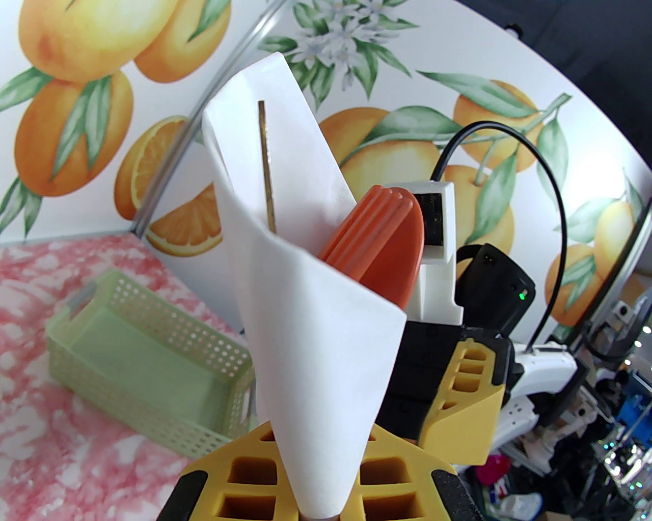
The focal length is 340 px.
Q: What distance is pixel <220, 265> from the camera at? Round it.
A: 78 centimetres
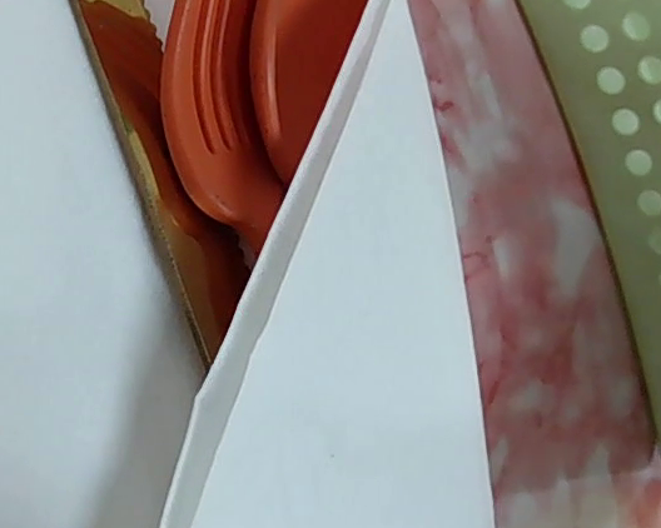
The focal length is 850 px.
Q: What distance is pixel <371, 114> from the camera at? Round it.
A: 14 centimetres
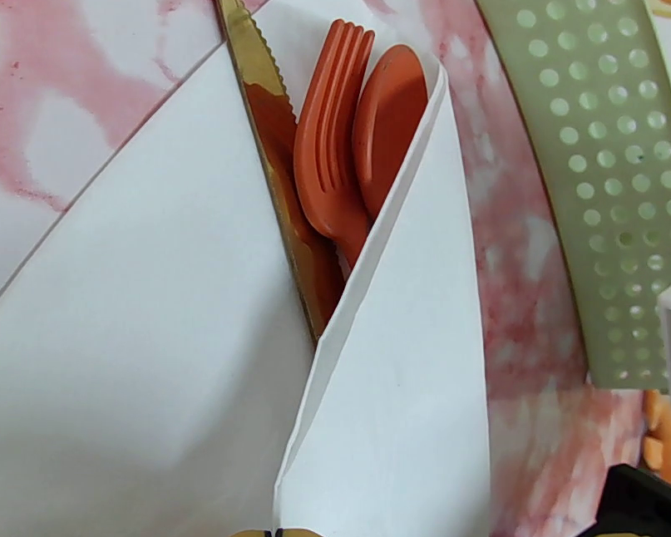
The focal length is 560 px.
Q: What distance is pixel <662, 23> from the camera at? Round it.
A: 55 centimetres
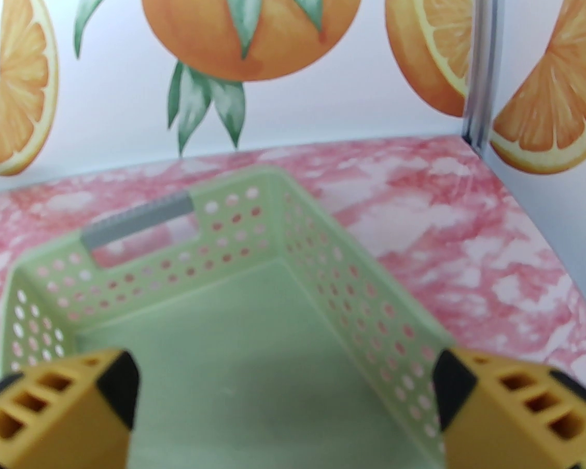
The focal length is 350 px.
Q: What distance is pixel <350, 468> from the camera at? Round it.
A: 15 centimetres
